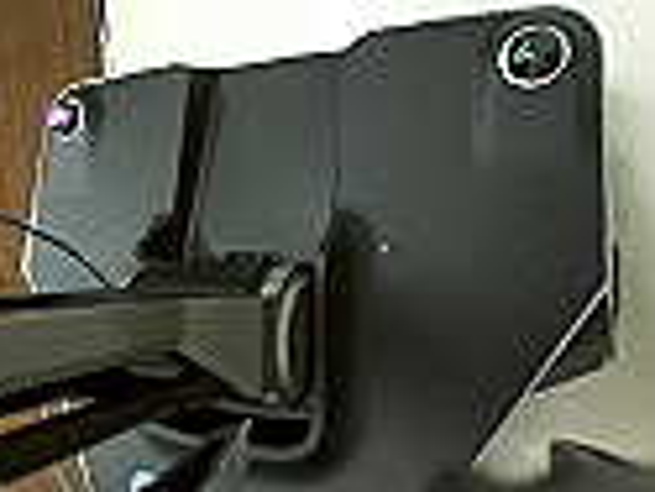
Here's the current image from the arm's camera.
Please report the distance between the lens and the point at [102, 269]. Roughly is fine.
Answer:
That's 55 centimeters.
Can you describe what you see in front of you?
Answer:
A large dark grey panel with round fittings near its corners sits against a pale background, with a grey and black bar-like part reaching in from the left and a brown surface at the left edge.
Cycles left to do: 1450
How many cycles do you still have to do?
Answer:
1450 cycles
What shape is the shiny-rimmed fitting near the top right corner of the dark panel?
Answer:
Round
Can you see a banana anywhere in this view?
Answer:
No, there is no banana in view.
